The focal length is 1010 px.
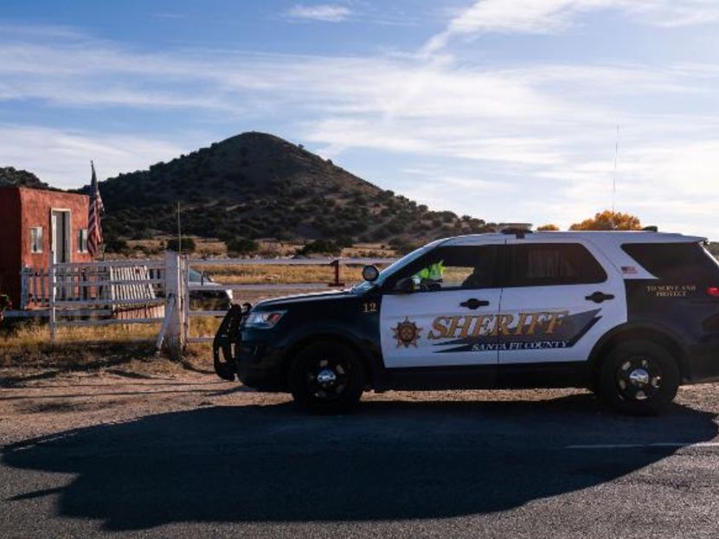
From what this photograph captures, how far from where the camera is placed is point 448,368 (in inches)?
409

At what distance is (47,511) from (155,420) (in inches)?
138

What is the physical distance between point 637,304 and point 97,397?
20.7 feet

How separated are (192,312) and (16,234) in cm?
892

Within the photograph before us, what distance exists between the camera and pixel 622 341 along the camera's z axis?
1051 centimetres

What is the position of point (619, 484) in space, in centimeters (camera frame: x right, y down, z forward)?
(193, 160, 760)

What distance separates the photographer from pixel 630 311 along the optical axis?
34.4 feet

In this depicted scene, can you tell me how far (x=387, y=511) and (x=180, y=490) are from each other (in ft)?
5.29

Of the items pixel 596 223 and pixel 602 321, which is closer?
pixel 602 321

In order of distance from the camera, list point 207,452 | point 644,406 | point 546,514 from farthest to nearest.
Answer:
point 644,406
point 207,452
point 546,514

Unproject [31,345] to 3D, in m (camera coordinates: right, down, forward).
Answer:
(-5.09, 1.18, 15.61)

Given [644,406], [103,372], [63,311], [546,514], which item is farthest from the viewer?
[63,311]

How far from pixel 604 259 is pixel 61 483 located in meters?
5.91

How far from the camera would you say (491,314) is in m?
10.4

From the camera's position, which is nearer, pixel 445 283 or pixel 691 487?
pixel 691 487

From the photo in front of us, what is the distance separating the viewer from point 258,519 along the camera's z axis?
6.64m

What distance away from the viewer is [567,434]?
9495mm

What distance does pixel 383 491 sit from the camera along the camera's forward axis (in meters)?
7.35

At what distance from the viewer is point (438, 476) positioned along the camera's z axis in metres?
7.85

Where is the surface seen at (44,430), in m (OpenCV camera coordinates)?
(-3.10, 1.58, 9.90)

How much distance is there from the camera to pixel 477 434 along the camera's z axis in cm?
946

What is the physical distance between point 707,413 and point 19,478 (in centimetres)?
683

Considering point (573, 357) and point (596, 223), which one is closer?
point (573, 357)
